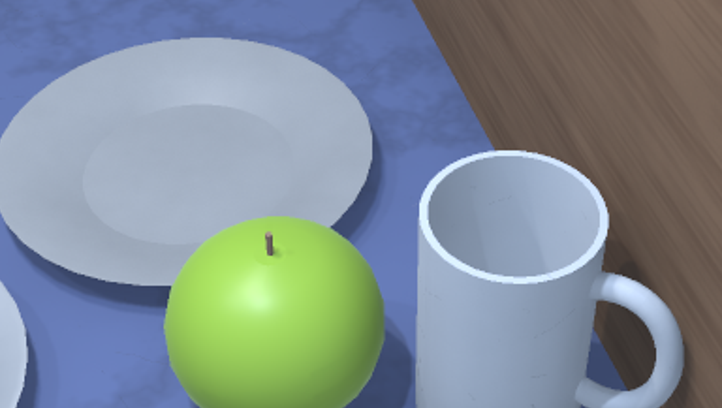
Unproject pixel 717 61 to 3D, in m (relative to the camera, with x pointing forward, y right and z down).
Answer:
(0.388, 0.111, -0.044)

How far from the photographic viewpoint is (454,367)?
18.50 inches

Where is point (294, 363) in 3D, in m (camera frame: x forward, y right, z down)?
(0.467, -0.023, 0.057)

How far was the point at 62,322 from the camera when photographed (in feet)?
1.84

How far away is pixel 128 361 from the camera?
54.4 centimetres

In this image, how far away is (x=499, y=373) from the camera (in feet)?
1.51

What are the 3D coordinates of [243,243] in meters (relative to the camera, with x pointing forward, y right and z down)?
(0.485, -0.043, 0.014)

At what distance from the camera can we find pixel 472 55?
636mm

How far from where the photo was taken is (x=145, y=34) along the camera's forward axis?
70.7 cm

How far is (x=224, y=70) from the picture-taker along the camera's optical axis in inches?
26.13

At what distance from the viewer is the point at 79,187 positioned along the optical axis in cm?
61.3

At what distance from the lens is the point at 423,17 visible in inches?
27.99
